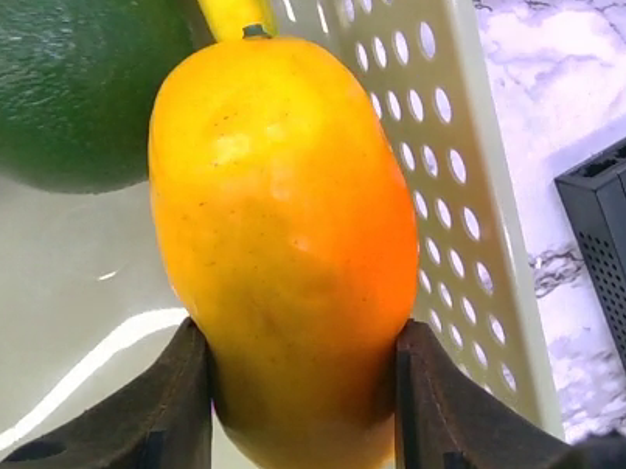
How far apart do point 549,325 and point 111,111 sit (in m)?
0.186

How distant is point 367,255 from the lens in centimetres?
11.9

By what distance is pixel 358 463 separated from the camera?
140 mm

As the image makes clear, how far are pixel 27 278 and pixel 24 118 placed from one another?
8.5 cm

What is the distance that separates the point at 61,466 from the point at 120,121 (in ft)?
0.303

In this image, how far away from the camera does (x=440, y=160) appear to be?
0.504 ft

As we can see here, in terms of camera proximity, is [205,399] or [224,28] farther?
[224,28]

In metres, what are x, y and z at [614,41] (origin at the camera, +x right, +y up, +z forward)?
(0.112, 0.072, 0.221)

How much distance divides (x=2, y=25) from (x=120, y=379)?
12.8cm

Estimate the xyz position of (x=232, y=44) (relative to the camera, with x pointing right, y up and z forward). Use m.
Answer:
(-0.016, 0.037, 0.121)

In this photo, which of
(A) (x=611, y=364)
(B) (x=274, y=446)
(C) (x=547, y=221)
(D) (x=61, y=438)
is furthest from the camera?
(A) (x=611, y=364)

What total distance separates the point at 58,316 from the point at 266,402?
4.24 inches

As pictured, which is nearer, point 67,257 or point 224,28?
point 224,28

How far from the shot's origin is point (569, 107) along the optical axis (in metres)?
0.223

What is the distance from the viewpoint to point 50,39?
5.03 inches

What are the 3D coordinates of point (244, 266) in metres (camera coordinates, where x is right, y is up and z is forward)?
(-0.013, -0.006, 0.114)

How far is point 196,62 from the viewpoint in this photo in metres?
0.119

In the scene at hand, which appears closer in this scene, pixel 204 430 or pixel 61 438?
pixel 61 438

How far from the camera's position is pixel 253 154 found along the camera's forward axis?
10.9 cm

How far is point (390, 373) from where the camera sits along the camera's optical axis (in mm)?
134

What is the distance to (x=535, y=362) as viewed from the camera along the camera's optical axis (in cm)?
14.4

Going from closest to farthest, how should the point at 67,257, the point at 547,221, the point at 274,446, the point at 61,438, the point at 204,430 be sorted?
the point at 61,438
the point at 204,430
the point at 274,446
the point at 67,257
the point at 547,221

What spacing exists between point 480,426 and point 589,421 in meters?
0.210
